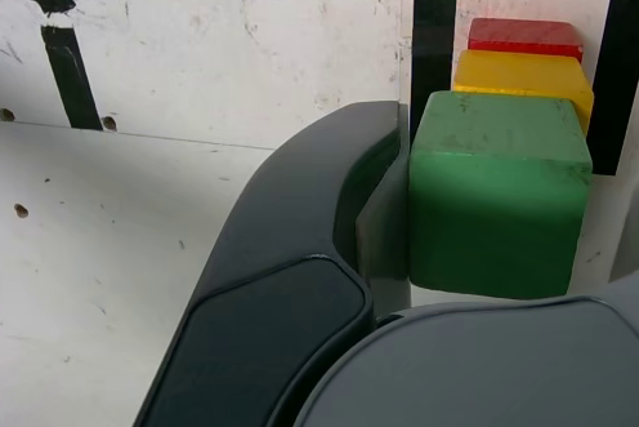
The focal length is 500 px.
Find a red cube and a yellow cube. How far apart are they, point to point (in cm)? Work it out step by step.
Red cube: pixel (490, 34), depth ≈ 18.7 cm
Yellow cube: pixel (485, 72), depth ≈ 15.3 cm
Gap in the image plane ≈ 2.3 cm
Depth gap = 18.7 − 15.3 = 3.4 cm
Total distance = √(gap in the image plane² + depth gap²) = √(2.3² + 3.4²) = 4.1 cm
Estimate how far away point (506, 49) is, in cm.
17.6
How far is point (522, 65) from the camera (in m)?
0.159
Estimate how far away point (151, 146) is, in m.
0.272
